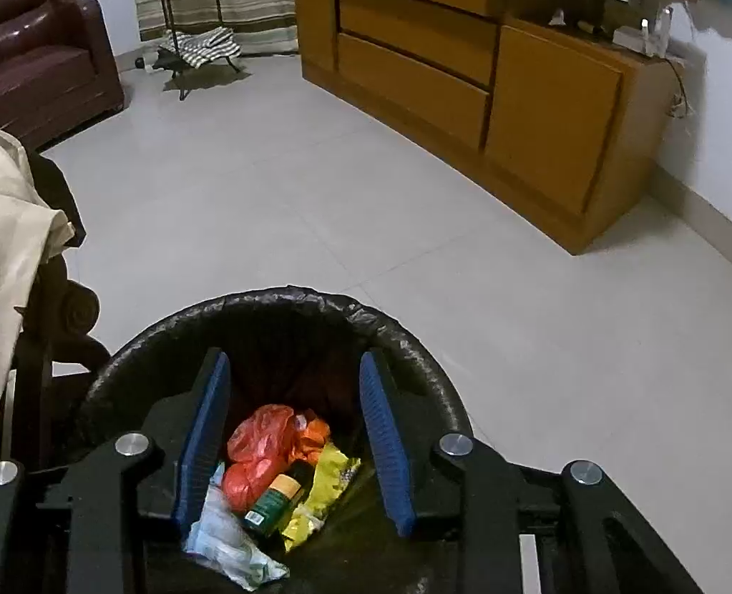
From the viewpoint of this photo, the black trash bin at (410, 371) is twenty-six centimetres away.
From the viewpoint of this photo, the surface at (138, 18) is one hundred seventy-four centimetres away.
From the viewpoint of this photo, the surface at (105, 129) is one hundred fifty centimetres away.
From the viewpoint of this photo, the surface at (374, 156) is one hundred thirty-three centimetres away.
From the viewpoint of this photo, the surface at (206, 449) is nine centimetres away.
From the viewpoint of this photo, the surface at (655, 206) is one hundred twenty-one centimetres away.
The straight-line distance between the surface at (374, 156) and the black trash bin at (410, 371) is one hundred seventeen centimetres.
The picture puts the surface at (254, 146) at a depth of one hundred thirty-seven centimetres.
